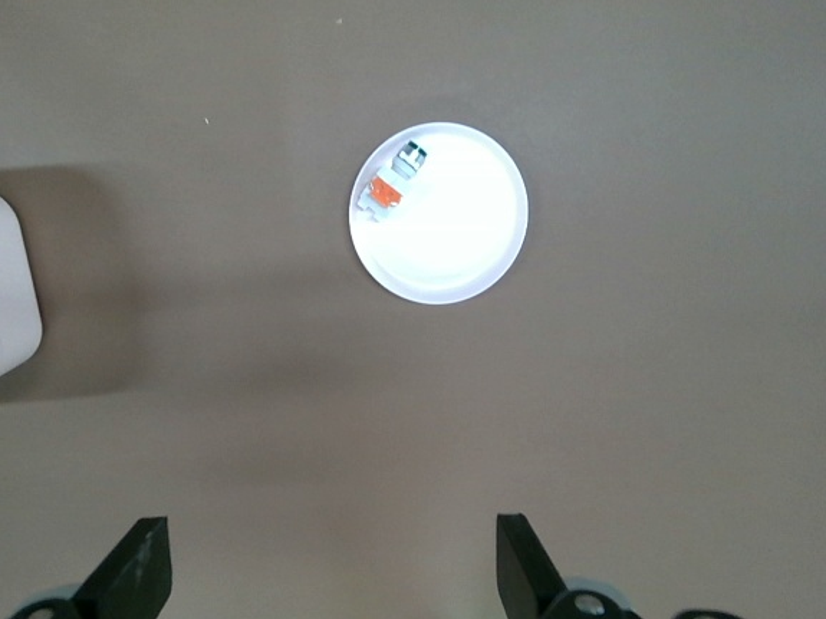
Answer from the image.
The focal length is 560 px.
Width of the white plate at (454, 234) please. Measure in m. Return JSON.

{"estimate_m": 0.186}

